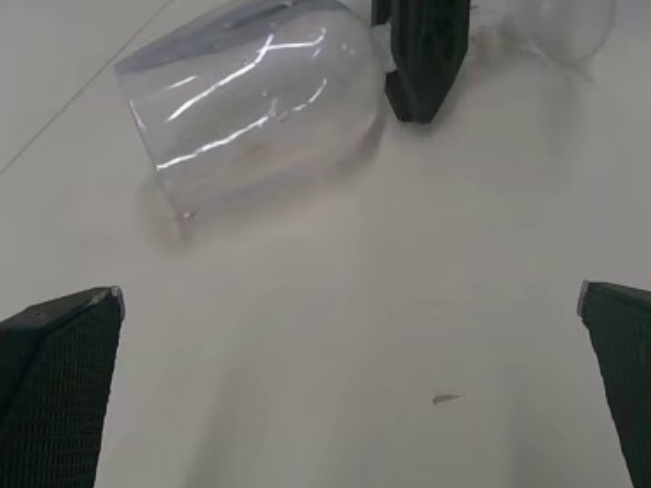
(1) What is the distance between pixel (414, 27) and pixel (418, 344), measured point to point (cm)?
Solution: 11.7
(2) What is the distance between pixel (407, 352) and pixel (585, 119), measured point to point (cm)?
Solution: 12.1
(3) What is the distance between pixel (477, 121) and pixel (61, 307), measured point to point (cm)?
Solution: 20.7
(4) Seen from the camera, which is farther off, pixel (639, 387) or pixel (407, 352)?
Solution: pixel (407, 352)
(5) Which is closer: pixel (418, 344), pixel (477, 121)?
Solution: pixel (418, 344)
